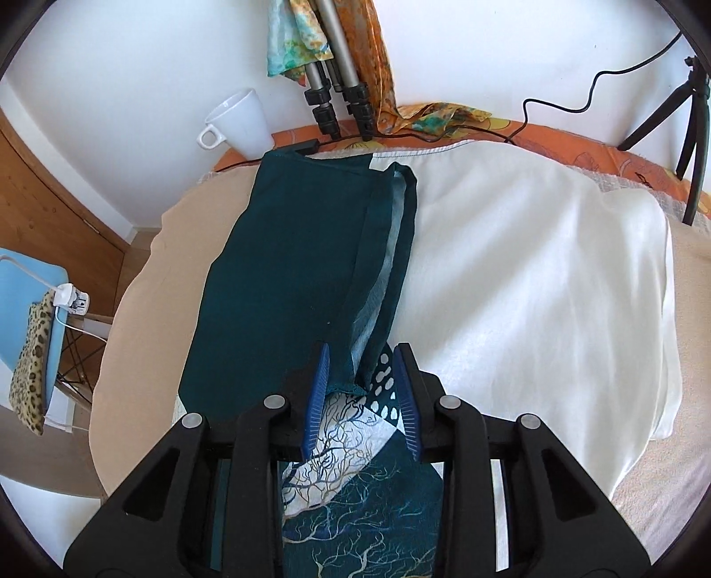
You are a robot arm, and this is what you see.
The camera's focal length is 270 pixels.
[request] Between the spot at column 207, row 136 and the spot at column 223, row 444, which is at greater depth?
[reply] The spot at column 207, row 136 is the more distant one.
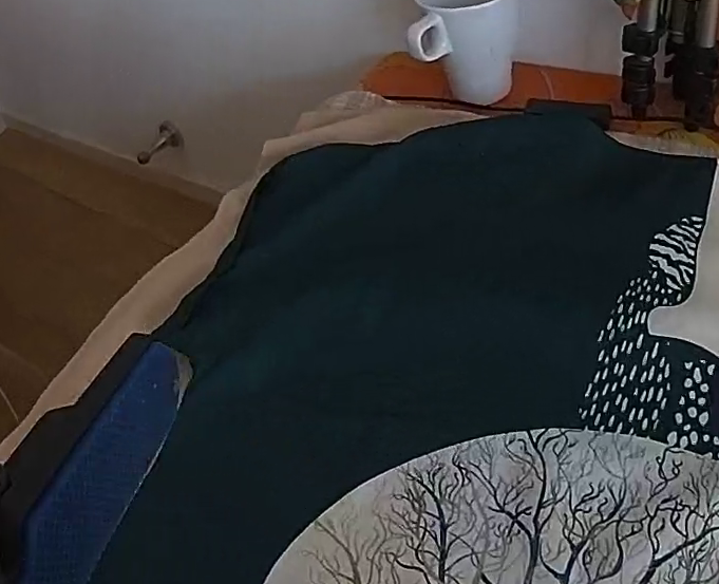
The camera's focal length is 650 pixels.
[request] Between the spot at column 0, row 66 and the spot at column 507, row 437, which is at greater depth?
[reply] The spot at column 0, row 66 is the more distant one.
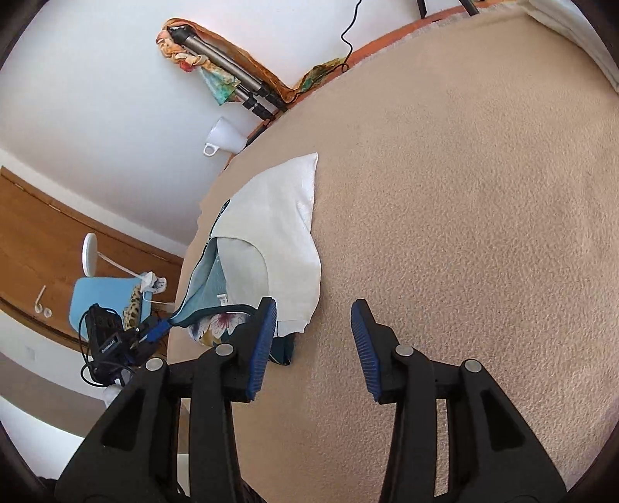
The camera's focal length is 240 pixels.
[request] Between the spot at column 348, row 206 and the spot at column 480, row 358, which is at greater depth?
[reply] The spot at column 348, row 206 is the more distant one.
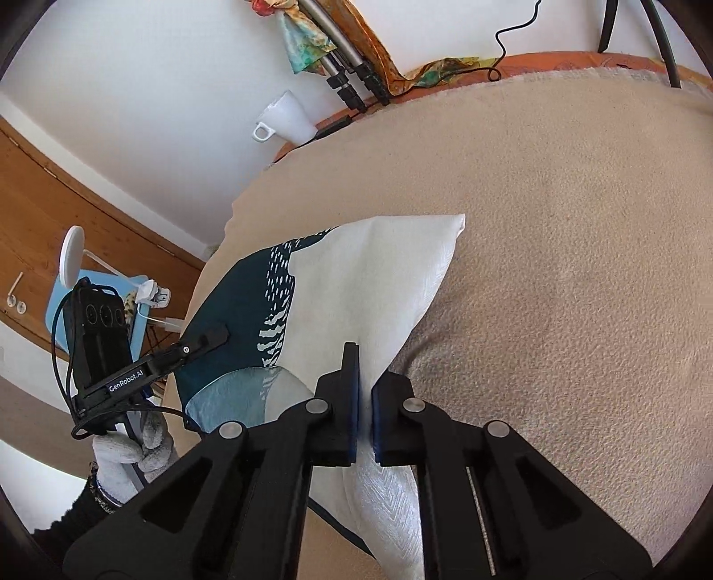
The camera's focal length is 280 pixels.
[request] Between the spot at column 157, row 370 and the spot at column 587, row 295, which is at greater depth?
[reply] The spot at column 157, row 370 is the more distant one.
